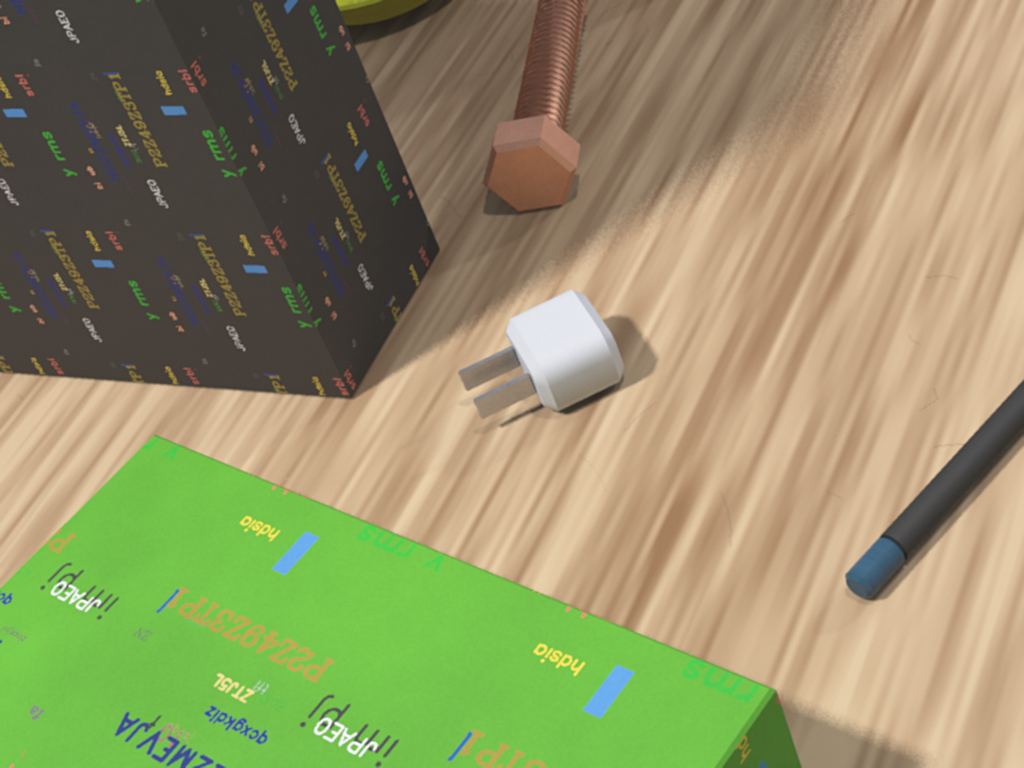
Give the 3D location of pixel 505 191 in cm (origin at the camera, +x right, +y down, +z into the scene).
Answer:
(-0.2, -5.6, 51.7)

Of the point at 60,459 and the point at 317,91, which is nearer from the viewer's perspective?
the point at 317,91

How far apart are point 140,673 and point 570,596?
0.325 feet

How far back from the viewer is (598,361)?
446mm

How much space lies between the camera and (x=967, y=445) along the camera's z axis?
1.299 feet

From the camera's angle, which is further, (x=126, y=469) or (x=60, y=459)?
(x=60, y=459)

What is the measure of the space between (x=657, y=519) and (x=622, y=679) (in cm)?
8.6

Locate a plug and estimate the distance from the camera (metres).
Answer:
(549, 357), 0.445 metres

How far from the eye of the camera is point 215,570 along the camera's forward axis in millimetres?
392

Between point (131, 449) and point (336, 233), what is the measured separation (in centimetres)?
8.8

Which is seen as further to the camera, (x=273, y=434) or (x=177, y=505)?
(x=273, y=434)

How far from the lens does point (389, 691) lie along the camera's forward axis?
35.1 cm

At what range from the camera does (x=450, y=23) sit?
0.617 m

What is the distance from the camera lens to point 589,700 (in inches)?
13.18

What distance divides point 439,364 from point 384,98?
144mm

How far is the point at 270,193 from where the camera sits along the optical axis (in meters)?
0.444

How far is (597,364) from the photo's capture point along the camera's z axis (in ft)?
1.463

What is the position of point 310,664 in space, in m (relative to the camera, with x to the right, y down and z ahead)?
(-0.041, 0.058, 0.363)
